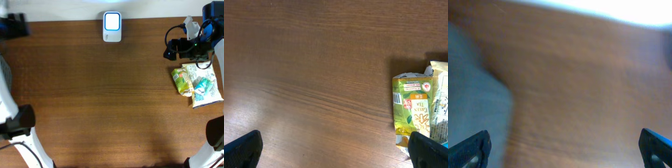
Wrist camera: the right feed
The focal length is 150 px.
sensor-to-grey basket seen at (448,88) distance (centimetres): 43
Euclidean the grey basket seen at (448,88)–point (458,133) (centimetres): 13
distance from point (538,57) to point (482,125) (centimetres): 24
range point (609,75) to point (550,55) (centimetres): 19
